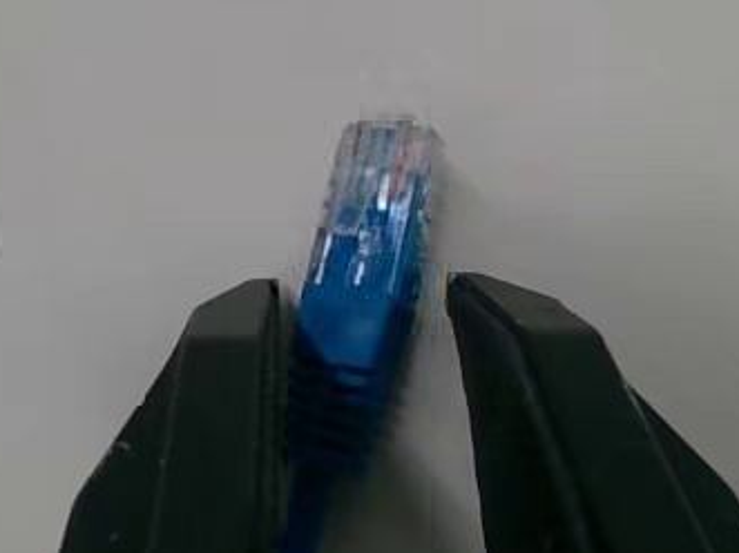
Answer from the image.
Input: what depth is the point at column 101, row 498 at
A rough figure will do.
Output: ~7 centimetres
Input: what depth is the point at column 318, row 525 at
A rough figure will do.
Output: ~10 centimetres
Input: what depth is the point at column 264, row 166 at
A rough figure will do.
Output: ~11 centimetres
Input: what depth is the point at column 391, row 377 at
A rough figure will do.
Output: ~10 centimetres
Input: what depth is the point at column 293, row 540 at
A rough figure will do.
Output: ~9 centimetres
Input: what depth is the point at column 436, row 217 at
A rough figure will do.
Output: ~11 centimetres
